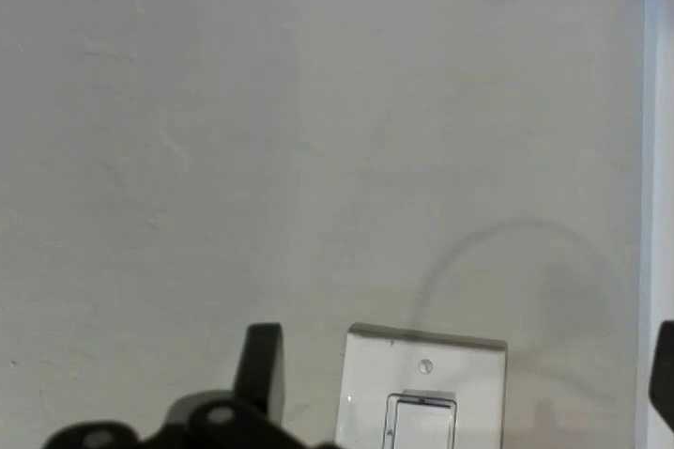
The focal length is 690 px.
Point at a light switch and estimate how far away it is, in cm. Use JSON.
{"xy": [475, 406], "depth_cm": 33.4}
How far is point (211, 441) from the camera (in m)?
0.11
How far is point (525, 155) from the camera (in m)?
0.37
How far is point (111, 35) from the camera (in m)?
0.38
